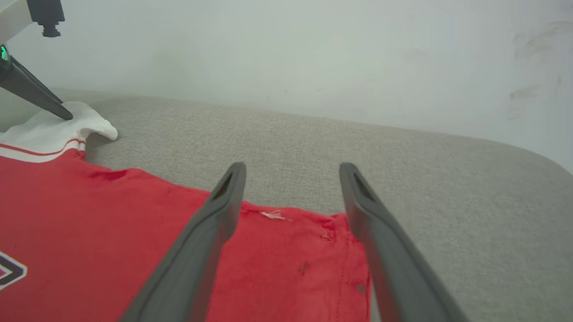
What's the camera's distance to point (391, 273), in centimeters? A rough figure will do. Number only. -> 6
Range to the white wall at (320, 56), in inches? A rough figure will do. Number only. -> 17
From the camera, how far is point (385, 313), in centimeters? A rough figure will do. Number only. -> 6
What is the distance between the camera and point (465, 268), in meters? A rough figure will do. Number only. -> 0.17
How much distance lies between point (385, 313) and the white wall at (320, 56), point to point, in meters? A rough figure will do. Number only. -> 0.45
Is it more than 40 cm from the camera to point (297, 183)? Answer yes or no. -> no
